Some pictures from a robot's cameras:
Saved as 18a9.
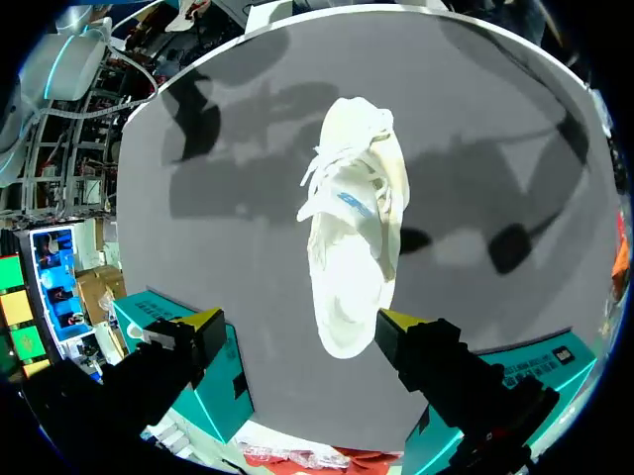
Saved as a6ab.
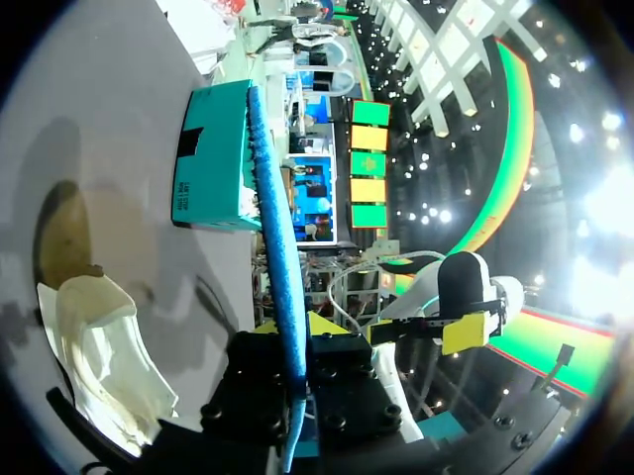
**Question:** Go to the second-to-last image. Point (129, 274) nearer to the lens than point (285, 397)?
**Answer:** no

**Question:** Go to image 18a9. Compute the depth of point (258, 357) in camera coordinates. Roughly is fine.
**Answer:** approx. 14 in

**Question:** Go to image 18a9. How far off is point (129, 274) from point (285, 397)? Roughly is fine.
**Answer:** approx. 26 in

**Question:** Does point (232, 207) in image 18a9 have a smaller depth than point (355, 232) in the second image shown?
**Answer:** yes

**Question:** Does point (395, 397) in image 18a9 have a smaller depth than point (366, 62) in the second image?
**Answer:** yes

